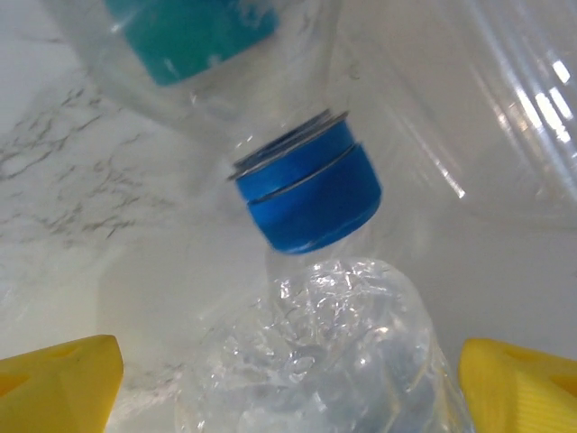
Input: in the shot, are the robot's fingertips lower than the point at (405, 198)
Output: yes
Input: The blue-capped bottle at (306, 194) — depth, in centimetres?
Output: around 7 centimeters
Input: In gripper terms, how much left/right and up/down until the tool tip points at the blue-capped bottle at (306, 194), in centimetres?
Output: 0 centimeters to the right, then 5 centimeters up
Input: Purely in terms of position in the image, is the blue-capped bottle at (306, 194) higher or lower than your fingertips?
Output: higher
